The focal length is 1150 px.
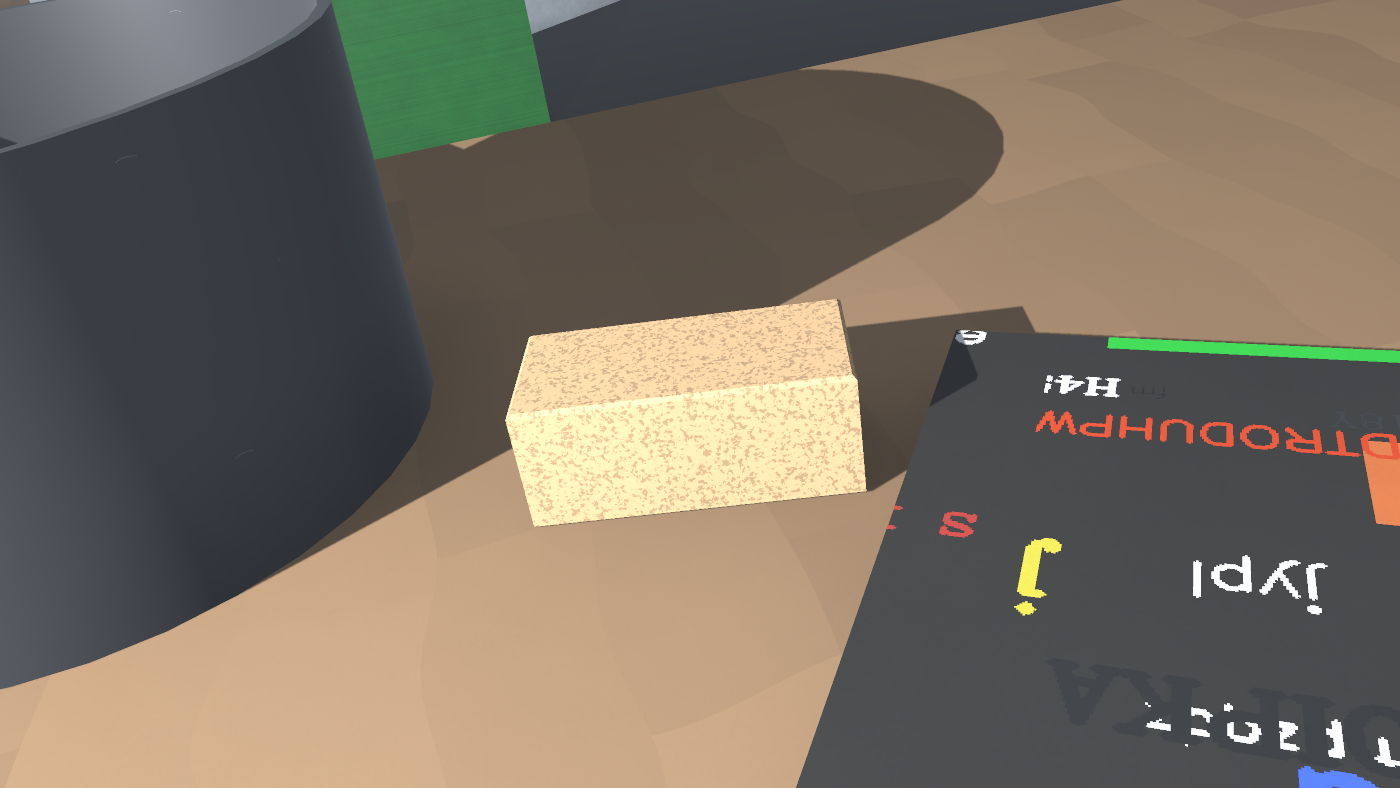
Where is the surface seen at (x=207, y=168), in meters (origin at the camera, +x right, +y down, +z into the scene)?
(-0.087, -0.040, 0.203)

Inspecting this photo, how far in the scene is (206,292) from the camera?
0.682 ft

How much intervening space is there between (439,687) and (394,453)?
76mm

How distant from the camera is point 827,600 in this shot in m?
0.20

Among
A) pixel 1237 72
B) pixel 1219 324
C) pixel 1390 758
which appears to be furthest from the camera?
pixel 1237 72

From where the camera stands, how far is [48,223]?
185 millimetres

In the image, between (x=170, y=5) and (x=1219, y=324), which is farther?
(x=170, y=5)

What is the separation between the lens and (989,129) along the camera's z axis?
0.39 meters

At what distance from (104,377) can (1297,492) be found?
205 mm

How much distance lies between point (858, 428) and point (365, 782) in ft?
0.35

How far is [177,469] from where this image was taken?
21.3 centimetres

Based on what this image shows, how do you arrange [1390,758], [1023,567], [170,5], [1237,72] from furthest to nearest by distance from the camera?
1. [1237,72]
2. [170,5]
3. [1023,567]
4. [1390,758]

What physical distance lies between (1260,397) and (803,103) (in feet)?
0.87

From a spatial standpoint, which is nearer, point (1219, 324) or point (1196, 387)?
point (1196, 387)

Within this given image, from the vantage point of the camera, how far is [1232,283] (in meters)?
0.28

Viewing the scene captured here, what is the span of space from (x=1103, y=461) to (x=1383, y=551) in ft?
0.15

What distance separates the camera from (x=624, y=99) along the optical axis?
2.69 metres

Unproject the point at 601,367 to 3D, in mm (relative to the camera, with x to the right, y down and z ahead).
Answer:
(-20, -5, 232)

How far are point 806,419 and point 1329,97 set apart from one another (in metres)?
0.26

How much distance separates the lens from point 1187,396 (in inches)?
8.74

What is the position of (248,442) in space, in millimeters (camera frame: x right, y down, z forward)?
(-87, 9, 222)

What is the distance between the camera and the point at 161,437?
8.23 inches
